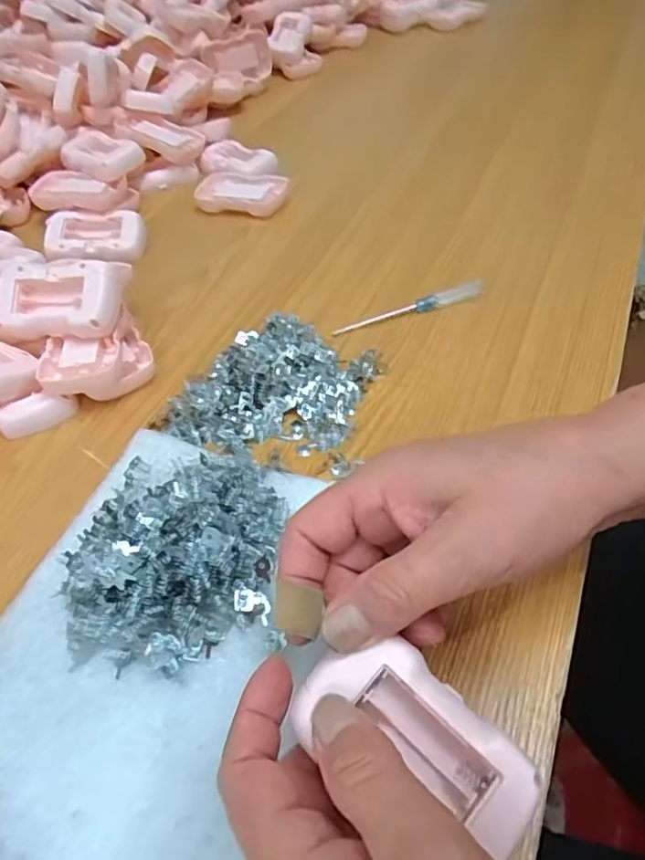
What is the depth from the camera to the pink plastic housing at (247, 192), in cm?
58.4
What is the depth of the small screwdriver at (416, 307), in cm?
43.8
